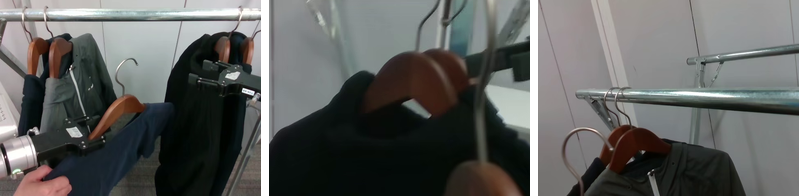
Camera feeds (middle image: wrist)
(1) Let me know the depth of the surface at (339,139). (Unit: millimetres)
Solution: Somewhere near 492 mm.
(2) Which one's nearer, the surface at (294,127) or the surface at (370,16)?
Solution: Should be the surface at (294,127).
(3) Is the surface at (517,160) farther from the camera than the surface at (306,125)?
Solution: nope
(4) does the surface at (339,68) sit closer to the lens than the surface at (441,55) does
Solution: nope
